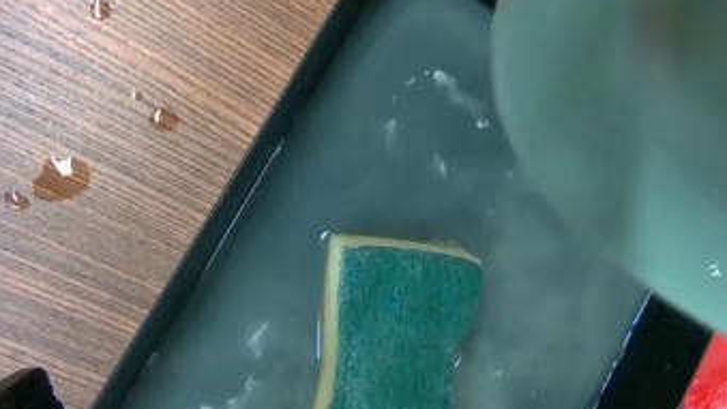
Operator: Is the surface at <110, 313> less than 500 mm from the camera?
Robot: yep
Operator: Where along the depth axis is the surface at <236, 58>, counting from the camera?
Robot: around 273 mm
Operator: What's the z-distance of the surface at <294, 277> from the camera?
Robot: around 274 mm
Operator: Measure how far the surface at <236, 58> and the surface at <73, 407> are from each other.
Robot: around 142 mm
Operator: Can you estimate how far the surface at <110, 313> is from the surface at <50, 230>?
Robot: around 37 mm
